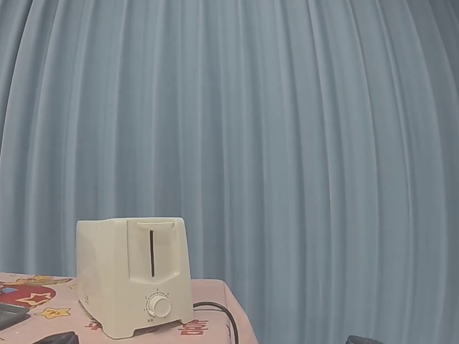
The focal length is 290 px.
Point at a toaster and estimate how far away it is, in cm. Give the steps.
Pixel: (132, 262)
Edge pixels: (129, 217), (137, 330)
Size in pixels = √((137 − 129)² + (330 − 217)²) = 113 px
Real size ≈ 15.1 cm
Distance = focal length × real size ÷ size in pixels = 290 × 15.1 ÷ 113 = 38.8 cm
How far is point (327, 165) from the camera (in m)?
1.245
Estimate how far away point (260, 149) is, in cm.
126.4
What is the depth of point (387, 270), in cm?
121.5
